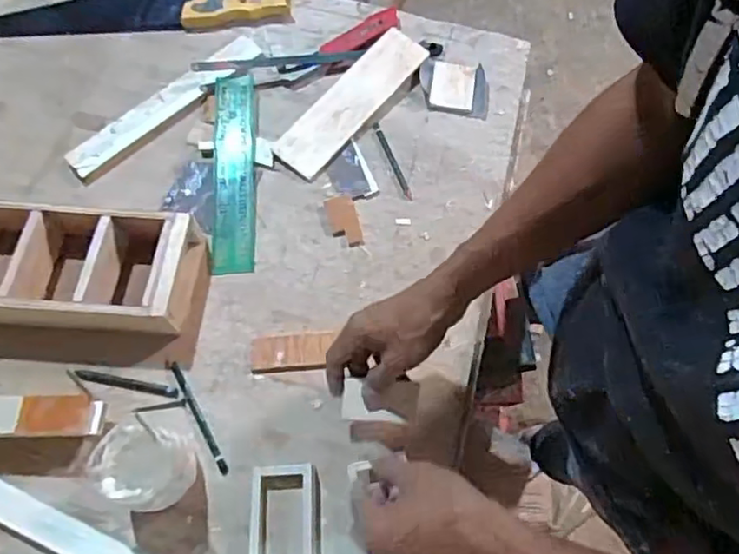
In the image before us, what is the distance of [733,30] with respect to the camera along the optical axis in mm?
268

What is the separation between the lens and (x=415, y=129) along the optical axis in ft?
2.498

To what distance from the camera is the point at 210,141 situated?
2.497 feet

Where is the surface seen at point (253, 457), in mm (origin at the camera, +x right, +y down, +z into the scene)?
(-106, 168, 641)

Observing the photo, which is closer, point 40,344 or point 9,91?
point 40,344

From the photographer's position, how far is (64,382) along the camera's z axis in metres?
0.671

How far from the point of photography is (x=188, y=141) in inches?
30.09

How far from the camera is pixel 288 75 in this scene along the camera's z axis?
2.593 feet

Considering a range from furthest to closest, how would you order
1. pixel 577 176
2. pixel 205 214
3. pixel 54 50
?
pixel 54 50 > pixel 205 214 > pixel 577 176

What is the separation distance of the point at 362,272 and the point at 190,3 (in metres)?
0.438

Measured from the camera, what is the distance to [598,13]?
1.613 m

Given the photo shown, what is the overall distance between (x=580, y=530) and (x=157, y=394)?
0.929 m

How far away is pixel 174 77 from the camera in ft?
2.689

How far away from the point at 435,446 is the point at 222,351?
23.9 centimetres

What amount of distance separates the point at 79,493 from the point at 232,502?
137 mm

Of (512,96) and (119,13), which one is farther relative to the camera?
(119,13)

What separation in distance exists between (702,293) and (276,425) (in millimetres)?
455

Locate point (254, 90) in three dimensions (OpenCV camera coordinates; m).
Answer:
(-0.144, -0.242, 0.798)

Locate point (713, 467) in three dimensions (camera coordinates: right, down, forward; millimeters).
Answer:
(168, 92, 295)

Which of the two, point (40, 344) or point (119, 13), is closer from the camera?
point (40, 344)

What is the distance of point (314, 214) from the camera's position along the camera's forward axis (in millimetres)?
730

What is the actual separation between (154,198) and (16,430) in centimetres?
27.1

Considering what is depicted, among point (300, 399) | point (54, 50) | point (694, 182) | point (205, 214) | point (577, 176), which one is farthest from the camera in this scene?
point (54, 50)
